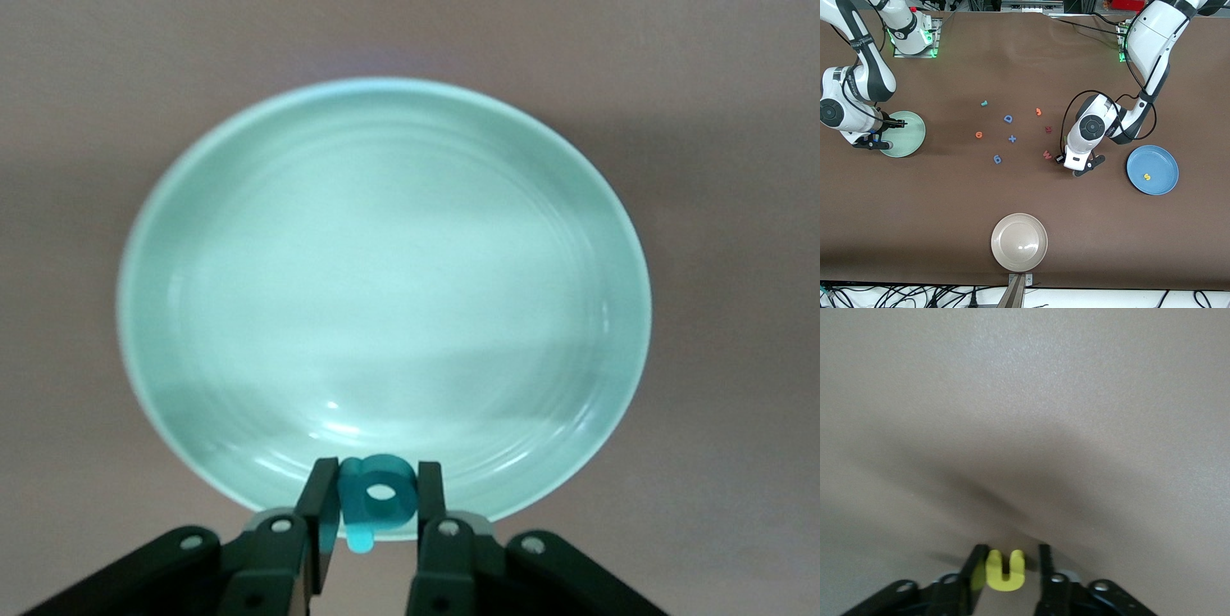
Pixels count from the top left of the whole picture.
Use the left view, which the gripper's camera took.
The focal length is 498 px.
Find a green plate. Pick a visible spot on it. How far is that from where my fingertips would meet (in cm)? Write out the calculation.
Where the fingertips would meet: pixel (380, 490), depth ≈ 16.4 cm
Green plate: pixel (383, 256), depth ≈ 19.4 cm
Forward = object depth − fingertip depth = 19.4 − 16.4 = 3.0 cm
Right of the fingertips ≈ -0.1 cm
Down from the fingertips ≈ -8.1 cm
Total distance = √(forward² + right² + down²) = √(3.0² + (-0.1)² + (-8.1)²) = 8.6 cm
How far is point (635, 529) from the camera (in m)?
0.27
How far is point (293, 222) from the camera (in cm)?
18.7
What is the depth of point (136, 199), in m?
0.19
